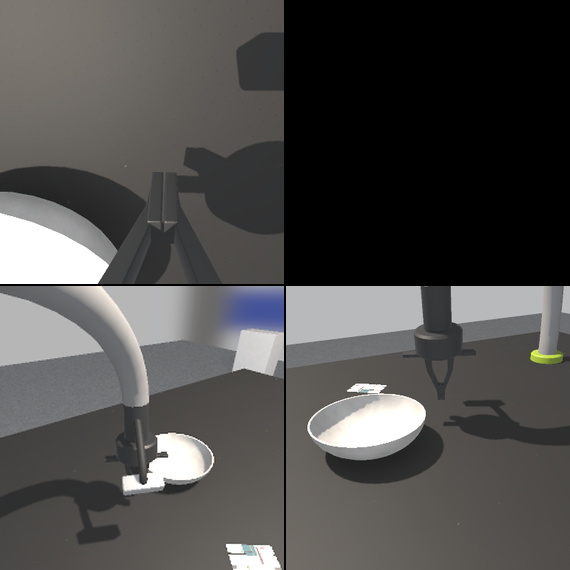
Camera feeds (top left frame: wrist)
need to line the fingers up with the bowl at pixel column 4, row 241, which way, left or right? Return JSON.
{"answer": "left"}

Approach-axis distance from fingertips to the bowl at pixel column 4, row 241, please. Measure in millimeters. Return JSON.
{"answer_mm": 21}

